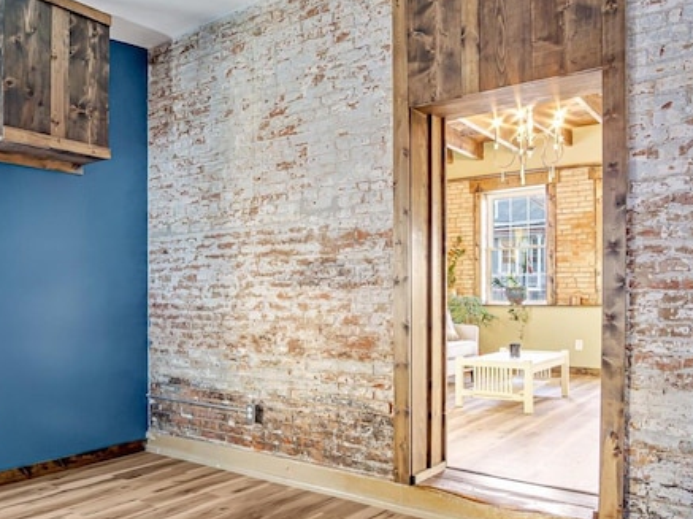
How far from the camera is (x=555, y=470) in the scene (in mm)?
3882

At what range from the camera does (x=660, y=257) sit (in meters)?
2.88

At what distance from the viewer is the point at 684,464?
279 centimetres

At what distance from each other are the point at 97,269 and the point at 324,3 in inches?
94.0

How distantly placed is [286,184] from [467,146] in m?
5.47

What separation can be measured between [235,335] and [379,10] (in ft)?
7.27

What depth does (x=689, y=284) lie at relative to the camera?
111 inches

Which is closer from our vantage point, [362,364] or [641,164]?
[641,164]

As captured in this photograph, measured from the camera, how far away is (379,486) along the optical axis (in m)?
3.56

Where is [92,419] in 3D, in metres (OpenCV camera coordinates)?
(-1.84, 1.16, 4.39)

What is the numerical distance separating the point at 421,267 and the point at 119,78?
2.76 metres

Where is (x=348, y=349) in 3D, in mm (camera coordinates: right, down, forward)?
(5, 538, 3766)

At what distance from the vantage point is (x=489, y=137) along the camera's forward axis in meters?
8.39

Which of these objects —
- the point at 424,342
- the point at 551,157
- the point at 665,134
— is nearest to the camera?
the point at 665,134

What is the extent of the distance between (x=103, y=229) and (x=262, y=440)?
1.94 metres

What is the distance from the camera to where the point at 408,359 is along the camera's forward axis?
3534 mm

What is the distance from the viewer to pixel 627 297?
294cm

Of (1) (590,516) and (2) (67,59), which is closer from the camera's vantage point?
(1) (590,516)

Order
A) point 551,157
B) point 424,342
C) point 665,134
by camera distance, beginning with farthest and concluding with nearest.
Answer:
point 551,157 → point 424,342 → point 665,134

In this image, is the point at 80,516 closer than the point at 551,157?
Yes

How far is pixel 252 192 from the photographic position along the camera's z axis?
4263mm

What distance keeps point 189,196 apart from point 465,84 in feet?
7.14

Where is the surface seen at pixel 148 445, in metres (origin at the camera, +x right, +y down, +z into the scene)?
(-1.54, 1.44, 4.75)
